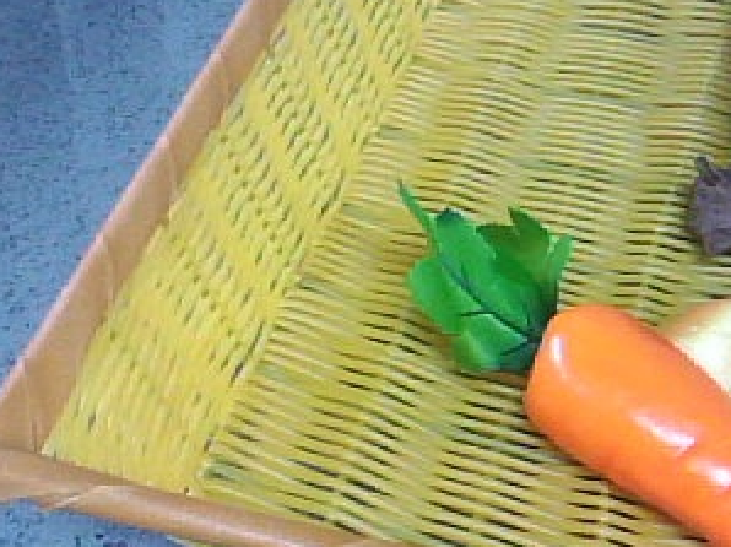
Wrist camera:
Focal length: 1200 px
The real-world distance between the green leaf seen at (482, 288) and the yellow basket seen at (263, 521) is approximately 0.13 m.
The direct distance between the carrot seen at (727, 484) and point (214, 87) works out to 0.18 m.
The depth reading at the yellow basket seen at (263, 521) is 0.24 m.
